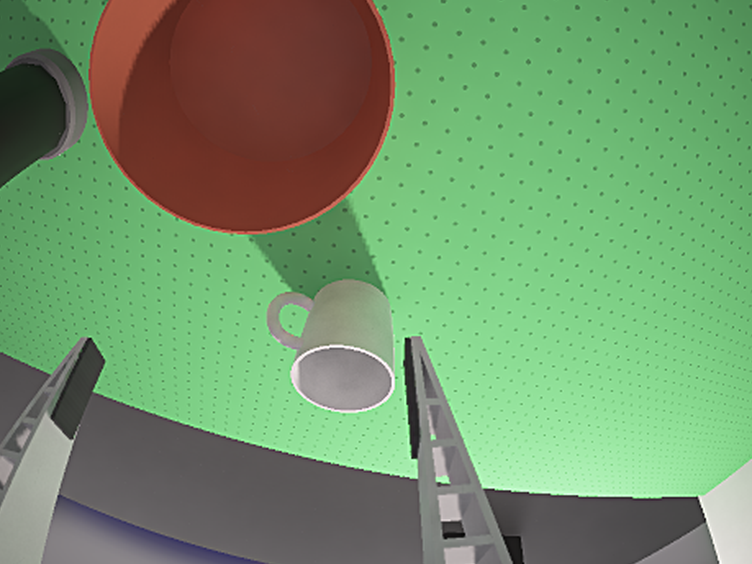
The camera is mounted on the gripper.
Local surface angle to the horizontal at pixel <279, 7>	0 degrees
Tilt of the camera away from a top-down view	37 degrees
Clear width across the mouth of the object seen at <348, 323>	7.2 cm
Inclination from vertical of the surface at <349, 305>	4 degrees
